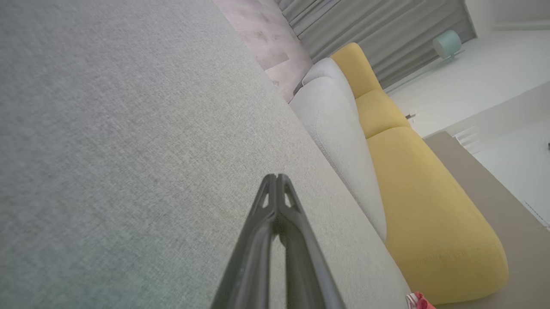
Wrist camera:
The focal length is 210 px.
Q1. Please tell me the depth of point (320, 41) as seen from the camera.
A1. Estimated at 319.6 cm.

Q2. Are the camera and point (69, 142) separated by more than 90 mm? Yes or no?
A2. yes

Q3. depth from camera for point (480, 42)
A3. 249.0 cm from the camera.

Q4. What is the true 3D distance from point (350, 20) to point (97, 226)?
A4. 374.6 cm or so.

